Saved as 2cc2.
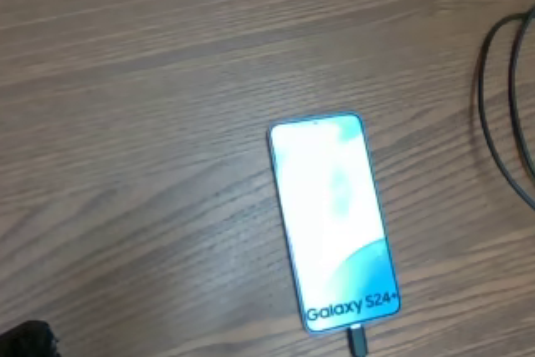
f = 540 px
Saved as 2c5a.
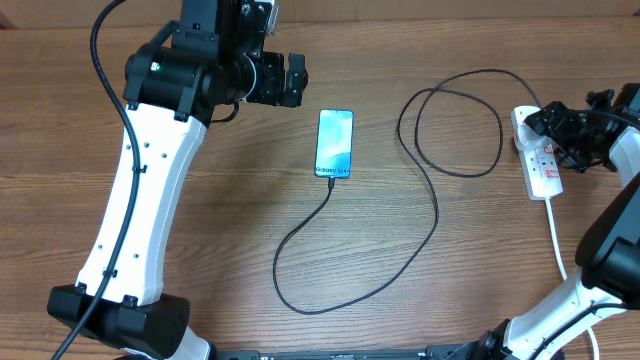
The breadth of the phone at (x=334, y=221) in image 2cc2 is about 0.074 meters.
